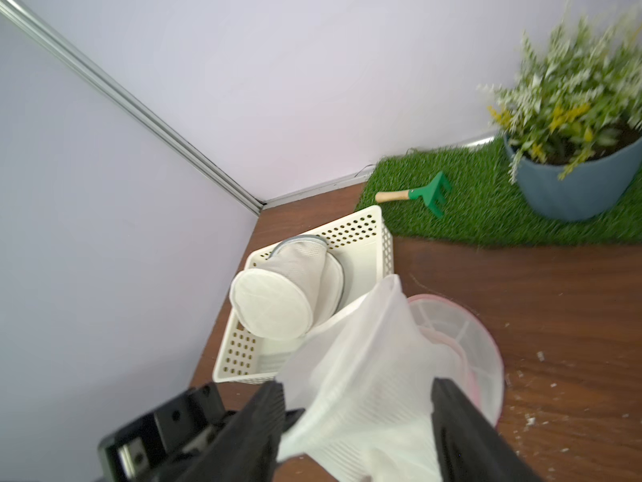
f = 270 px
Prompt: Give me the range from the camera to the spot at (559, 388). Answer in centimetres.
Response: 27.2 centimetres.

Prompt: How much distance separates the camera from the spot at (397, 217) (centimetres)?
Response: 52.2 centimetres.

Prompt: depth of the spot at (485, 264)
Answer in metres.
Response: 0.387 metres.

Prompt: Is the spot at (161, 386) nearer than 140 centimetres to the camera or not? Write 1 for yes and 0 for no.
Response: 1

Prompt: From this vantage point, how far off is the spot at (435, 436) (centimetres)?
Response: 9.1 centimetres.

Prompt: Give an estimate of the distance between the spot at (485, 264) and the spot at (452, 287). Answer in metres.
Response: 0.059 metres.

